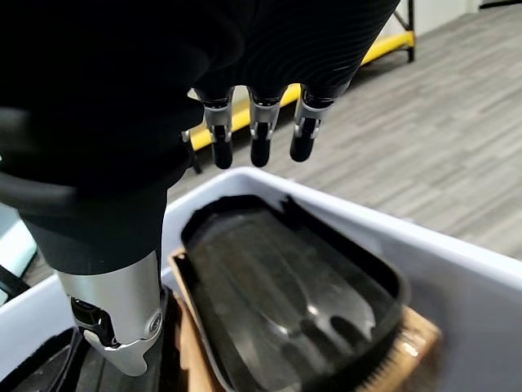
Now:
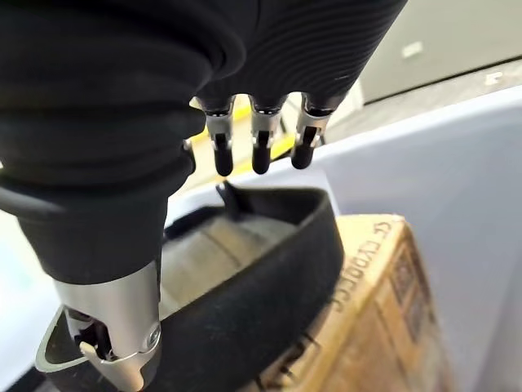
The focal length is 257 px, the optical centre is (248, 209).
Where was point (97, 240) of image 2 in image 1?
on the gripper
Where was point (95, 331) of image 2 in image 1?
on the gripper
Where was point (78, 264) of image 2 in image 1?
on the gripper
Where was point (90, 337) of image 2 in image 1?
on the gripper
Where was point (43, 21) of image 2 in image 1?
on the gripper
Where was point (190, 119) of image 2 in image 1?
on the gripper
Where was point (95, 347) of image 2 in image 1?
on the gripper
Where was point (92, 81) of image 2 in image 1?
on the gripper
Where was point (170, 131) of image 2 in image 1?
on the gripper
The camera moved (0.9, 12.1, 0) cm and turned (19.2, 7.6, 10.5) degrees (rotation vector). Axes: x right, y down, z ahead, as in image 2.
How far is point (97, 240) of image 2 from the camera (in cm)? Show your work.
Match in image 1: it moves with the camera, so can't triangulate
Depth by eye ≈ 6.1 cm
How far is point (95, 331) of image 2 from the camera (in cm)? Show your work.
Match in image 1: it moves with the camera, so can't triangulate
Depth by eye ≈ 7.4 cm
